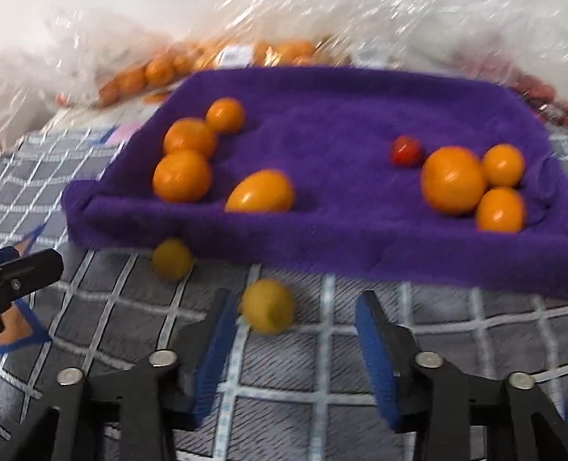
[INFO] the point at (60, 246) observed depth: 20.7 cm
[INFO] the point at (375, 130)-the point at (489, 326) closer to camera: the point at (489, 326)
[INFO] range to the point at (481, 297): 15.4 cm
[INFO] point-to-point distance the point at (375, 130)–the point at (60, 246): 27.5 cm
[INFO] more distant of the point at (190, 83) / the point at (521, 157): the point at (190, 83)
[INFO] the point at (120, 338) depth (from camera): 15.8 cm
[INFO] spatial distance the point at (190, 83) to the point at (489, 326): 32.2 cm
